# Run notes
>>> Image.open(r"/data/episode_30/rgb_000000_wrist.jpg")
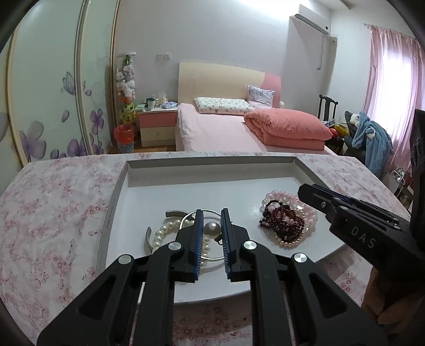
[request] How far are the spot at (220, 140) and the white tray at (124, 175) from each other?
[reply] About 39.3 inches apart.
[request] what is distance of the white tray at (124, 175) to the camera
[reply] Close to 8.8 inches.
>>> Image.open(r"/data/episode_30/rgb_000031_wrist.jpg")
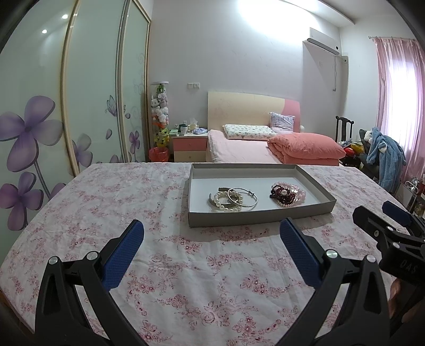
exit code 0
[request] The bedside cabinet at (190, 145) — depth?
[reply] It's 82.8 inches away.
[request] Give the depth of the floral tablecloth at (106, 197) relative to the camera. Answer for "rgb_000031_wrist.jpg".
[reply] Around 13.3 inches.
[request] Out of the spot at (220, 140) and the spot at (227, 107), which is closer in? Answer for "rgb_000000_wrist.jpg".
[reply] The nearer one is the spot at (220, 140).
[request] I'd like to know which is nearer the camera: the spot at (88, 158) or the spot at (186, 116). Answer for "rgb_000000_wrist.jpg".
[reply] Looks like the spot at (88, 158).
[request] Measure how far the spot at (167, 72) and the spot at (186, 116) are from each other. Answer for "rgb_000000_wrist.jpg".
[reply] My estimate is 30.9 inches.
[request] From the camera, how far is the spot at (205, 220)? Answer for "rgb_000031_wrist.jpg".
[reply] 10.7 inches or so.
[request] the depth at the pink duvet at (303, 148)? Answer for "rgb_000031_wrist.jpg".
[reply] 48.8 inches from the camera.
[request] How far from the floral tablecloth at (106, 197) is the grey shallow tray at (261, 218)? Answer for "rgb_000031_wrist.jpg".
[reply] approx 13.9 inches
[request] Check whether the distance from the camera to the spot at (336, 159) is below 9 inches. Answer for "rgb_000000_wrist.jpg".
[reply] no
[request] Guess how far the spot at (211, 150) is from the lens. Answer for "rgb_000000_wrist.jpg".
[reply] It's roughly 41.3 inches from the lens.
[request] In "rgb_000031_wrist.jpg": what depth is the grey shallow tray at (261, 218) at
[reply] 11.1 inches or so.
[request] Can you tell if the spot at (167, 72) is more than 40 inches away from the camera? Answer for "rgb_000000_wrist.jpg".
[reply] yes
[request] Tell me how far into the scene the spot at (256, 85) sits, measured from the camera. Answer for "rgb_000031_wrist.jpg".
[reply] About 84.2 inches from the camera.
